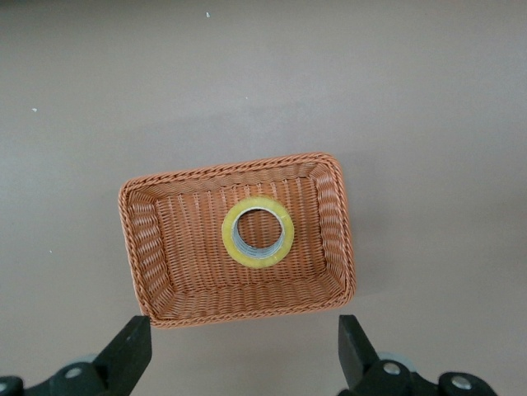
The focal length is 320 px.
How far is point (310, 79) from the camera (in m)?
0.520
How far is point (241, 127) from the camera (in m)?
0.531
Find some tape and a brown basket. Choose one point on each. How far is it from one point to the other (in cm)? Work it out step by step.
Tape: pixel (249, 256), depth: about 50.9 cm
Brown basket: pixel (189, 284), depth: about 55.8 cm
Gap in the image plane: about 12.2 cm
Depth gap = 55.8 - 50.9 = 4.9 cm
Total distance = sqrt(gap in the image plane^2 + depth gap^2) = sqrt(12.2^2 + 4.9^2) = 13.1 cm
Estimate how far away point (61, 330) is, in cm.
57.6
